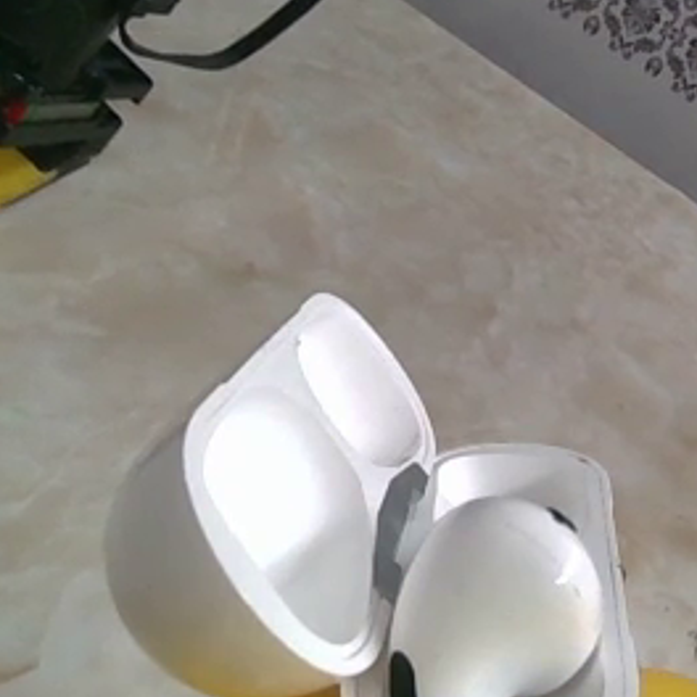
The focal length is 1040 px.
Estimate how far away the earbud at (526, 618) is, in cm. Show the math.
True size ≈ 1.5 cm
Edges: (398, 610), (601, 624)
Size in the image = √((601 - 398)² + (624 - 610)²) = 203 px
Depth = focal length · true size / size in the image = 1040 · 1.5 / 203 = 7.7 cm
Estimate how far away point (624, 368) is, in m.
0.51
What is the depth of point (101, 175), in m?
0.44
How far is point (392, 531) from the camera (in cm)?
9.1
